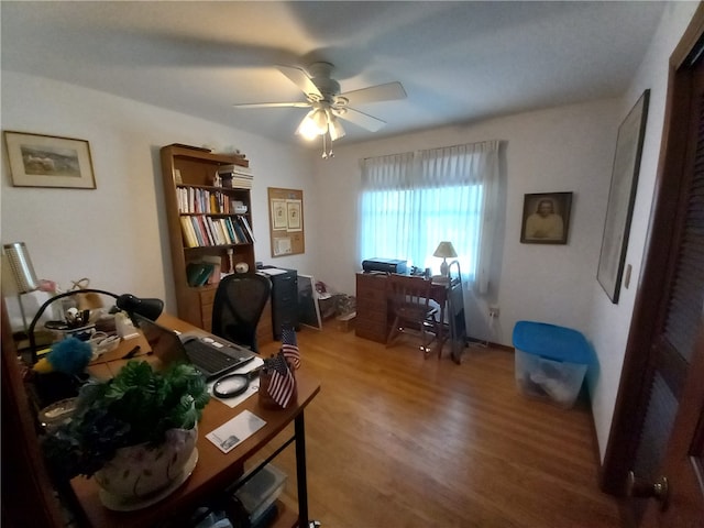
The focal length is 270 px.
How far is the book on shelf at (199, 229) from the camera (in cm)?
255.7
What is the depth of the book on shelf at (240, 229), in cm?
288.9
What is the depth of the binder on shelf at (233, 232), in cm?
282.8
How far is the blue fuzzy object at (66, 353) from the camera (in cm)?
101.6
